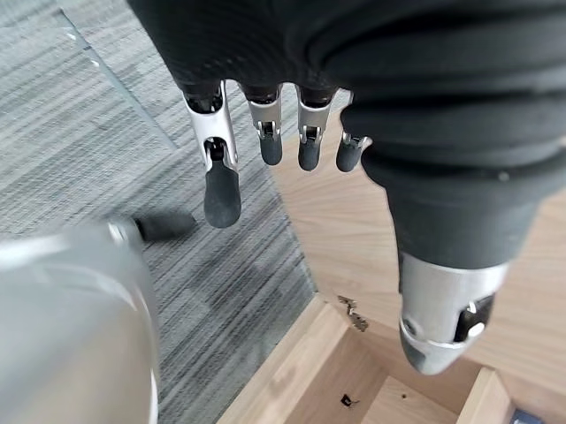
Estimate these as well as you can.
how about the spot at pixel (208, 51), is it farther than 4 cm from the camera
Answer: yes
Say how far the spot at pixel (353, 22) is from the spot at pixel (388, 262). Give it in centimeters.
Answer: about 46.4 cm
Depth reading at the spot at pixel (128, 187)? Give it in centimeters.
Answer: about 55.4 cm
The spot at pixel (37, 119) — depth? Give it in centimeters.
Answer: about 48.6 cm
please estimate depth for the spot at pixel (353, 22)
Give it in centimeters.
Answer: about 4.7 cm
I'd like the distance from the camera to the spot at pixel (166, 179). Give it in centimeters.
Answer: about 58.8 cm
